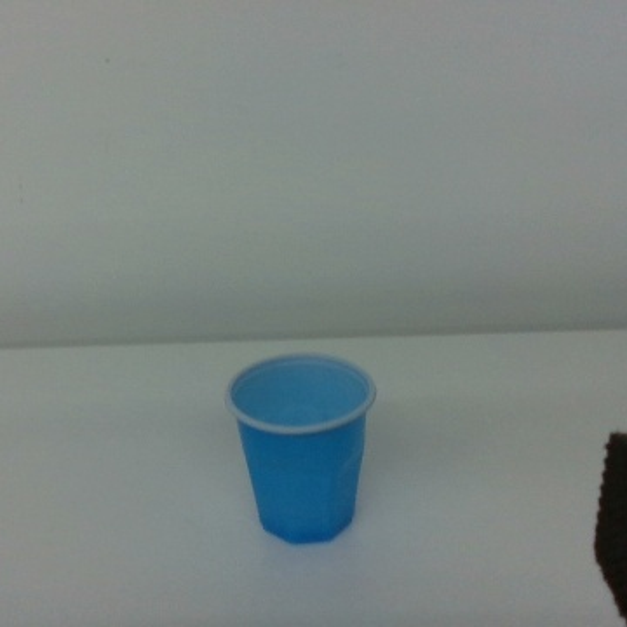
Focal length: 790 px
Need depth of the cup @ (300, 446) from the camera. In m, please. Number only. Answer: 0.343
